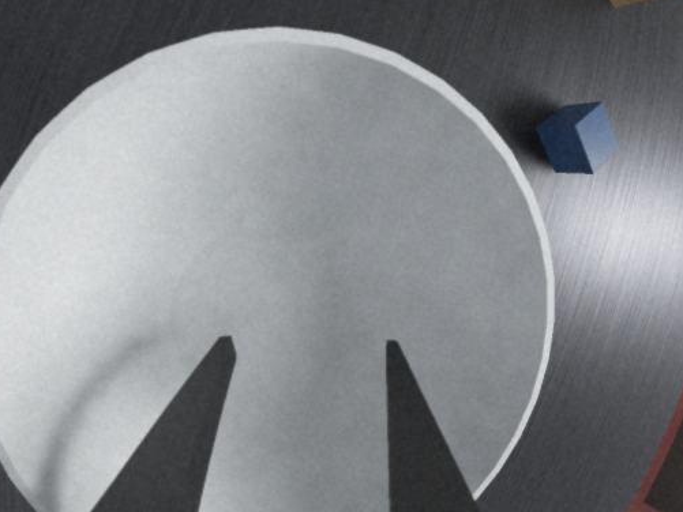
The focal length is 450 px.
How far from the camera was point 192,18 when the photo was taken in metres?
0.12

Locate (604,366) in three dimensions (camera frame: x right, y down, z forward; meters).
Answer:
(0.148, 0.064, 0.216)

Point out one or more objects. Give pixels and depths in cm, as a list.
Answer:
- cube (578,138): 15.2 cm
- bowl (274,252): 13.8 cm

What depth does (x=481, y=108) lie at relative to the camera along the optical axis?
16.0cm

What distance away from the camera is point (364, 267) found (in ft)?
0.49

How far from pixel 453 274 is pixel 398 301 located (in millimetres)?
22

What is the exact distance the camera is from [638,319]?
222 millimetres

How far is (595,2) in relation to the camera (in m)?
0.17

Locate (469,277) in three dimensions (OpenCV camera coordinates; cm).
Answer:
(4.1, 0.7, 13.8)

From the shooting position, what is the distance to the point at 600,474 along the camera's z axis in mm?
241

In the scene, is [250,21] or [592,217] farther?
[592,217]

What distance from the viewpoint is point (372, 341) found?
154mm

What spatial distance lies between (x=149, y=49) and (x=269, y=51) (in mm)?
58

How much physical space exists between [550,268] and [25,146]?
160mm

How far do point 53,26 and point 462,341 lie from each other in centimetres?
16.8

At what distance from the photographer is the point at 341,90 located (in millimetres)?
105
